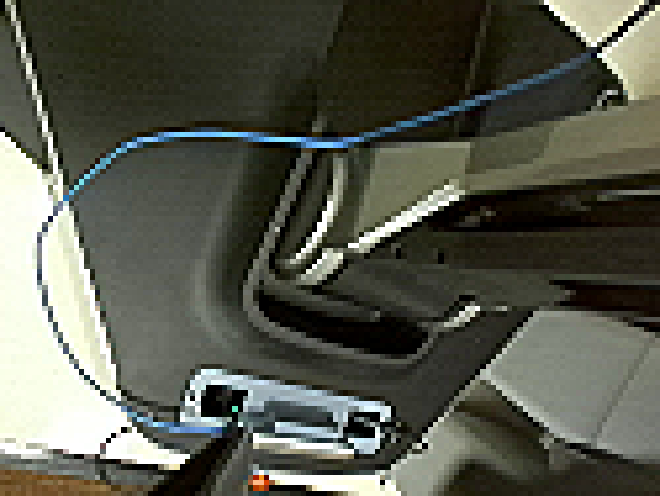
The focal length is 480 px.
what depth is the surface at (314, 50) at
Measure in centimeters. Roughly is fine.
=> That's 40 centimeters.
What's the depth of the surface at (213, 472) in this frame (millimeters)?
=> Roughly 94 millimeters.
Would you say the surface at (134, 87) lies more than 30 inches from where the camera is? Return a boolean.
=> false
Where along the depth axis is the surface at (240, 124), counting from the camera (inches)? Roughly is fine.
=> 15 inches from the camera.
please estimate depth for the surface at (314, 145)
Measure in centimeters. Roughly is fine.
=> About 36 centimeters from the camera.
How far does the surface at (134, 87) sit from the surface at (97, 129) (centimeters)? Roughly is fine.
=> Estimated: 4 centimeters.
